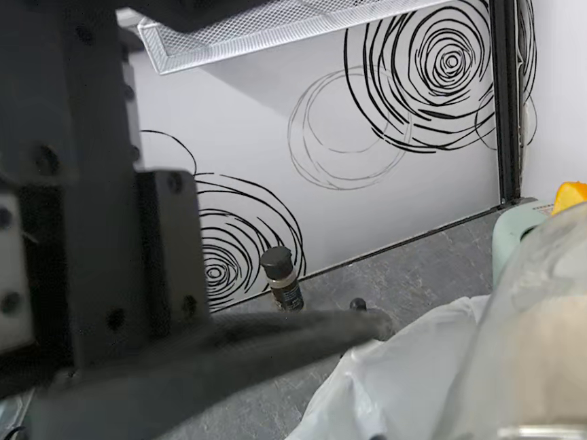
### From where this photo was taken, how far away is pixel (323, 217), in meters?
0.789 m

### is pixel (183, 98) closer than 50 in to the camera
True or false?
True

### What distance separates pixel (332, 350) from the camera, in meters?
0.117 m

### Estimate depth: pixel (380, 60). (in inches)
26.7 in

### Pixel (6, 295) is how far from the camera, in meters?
0.137 m

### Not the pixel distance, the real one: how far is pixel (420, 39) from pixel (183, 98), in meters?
0.350 m

